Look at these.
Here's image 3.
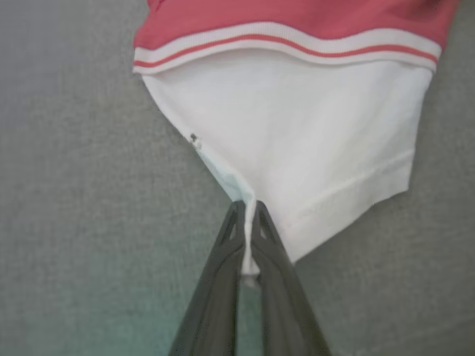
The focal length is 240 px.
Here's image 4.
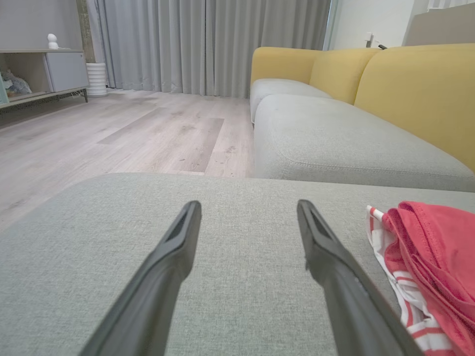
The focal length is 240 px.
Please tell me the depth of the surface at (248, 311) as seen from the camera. roughly 17.5 centimeters
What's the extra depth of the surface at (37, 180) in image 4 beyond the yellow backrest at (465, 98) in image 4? roughly 36.0 centimeters
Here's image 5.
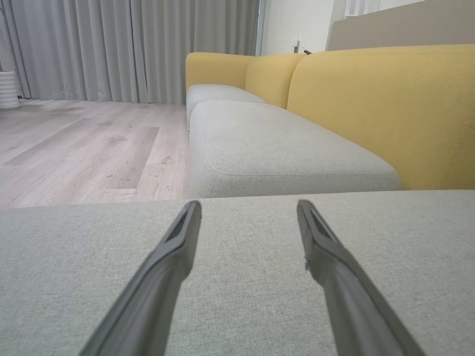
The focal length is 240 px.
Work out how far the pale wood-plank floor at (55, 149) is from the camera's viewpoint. roughly 150.3 centimeters
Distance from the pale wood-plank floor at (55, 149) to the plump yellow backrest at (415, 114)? roughly 182.9 centimeters
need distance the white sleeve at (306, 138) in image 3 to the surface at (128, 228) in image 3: roughly 8.9 centimeters
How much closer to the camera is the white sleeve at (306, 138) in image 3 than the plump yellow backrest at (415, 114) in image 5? 55.0 centimeters
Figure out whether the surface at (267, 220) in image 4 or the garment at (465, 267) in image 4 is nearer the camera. the garment at (465, 267) in image 4
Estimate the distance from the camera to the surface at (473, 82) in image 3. roughly 11.7 centimeters
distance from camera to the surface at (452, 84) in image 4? roughly 76.1 centimeters
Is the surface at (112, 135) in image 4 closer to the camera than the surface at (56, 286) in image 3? no
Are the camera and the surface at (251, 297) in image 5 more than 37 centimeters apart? no
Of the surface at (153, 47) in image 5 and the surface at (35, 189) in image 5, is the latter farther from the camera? no
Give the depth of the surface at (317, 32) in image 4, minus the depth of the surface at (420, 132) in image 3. 302.9 centimeters
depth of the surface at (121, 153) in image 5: roughly 151.2 centimeters
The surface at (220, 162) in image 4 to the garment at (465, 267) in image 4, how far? roughly 125.3 centimeters
